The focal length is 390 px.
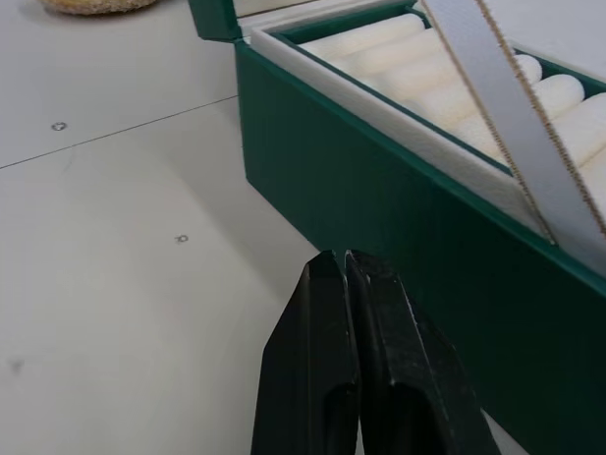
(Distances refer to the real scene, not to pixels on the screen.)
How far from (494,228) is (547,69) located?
0.271 ft

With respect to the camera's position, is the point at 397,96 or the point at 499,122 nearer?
the point at 499,122

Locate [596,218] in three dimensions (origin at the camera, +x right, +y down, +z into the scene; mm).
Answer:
(50, -2, 65)

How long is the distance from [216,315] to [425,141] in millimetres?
81

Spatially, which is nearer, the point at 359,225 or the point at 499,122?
the point at 499,122

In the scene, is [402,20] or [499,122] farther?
[402,20]

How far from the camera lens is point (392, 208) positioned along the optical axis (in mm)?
101

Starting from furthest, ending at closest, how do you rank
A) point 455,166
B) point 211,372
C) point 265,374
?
1. point 211,372
2. point 455,166
3. point 265,374

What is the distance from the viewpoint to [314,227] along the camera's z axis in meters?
0.14

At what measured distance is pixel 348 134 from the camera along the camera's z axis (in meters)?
0.10

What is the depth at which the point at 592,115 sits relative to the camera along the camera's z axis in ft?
0.35

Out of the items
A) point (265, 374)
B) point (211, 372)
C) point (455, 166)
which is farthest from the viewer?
point (211, 372)

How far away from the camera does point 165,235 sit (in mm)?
145

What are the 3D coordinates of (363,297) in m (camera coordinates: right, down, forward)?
(0.012, 0.013, 0.074)

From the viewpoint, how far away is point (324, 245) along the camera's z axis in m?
0.14

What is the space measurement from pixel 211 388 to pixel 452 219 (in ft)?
0.26

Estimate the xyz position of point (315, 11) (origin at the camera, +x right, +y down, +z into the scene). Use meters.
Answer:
(0.005, -0.079, 0.140)

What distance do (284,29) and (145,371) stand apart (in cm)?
11.4

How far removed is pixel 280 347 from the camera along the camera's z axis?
6.5cm

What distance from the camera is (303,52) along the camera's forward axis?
114mm

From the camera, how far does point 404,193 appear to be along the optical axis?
0.10 m

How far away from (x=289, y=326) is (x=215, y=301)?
0.06 meters

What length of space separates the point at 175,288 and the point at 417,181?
0.09 meters
